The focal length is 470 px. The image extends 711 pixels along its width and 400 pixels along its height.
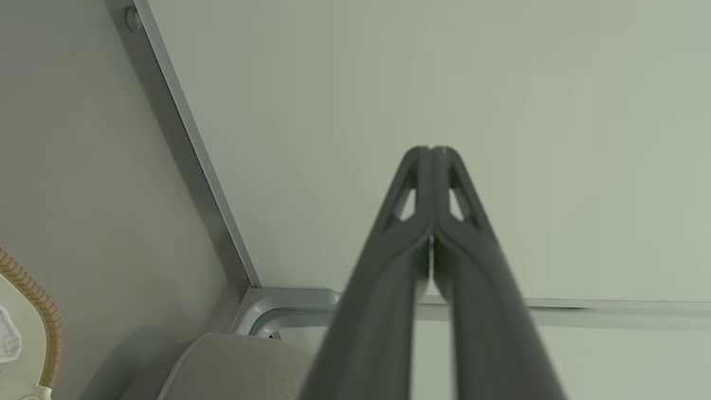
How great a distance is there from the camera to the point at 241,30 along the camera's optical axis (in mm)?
615

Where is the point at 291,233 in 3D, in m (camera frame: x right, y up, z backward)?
(-0.108, -0.056, -0.846)

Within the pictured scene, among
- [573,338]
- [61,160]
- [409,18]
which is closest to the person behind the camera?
[409,18]

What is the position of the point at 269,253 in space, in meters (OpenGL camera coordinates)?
(-0.152, -0.094, -0.889)

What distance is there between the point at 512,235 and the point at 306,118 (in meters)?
0.38

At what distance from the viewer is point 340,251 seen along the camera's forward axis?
2.794 ft

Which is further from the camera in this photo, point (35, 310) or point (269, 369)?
point (269, 369)

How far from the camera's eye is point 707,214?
2.083 ft

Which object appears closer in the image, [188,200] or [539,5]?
[539,5]

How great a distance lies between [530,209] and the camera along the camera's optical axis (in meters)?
0.71

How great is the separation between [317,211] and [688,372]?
76.4 centimetres

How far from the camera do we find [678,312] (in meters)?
0.78

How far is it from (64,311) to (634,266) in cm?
82.4

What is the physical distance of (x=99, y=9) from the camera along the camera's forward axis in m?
0.65

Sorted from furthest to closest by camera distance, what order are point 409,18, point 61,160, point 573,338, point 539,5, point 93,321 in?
point 573,338 → point 93,321 → point 61,160 → point 409,18 → point 539,5

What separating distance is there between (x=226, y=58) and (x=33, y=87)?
221 millimetres

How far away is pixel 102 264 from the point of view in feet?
2.27

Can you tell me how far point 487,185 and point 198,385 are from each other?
488 millimetres

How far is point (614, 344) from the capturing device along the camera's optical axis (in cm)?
83.4

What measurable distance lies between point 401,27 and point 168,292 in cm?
57.7

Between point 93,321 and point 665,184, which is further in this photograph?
point 93,321

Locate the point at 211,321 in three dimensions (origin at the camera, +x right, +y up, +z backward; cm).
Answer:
(-26.8, -22.8, -95.9)

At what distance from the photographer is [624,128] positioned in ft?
1.90
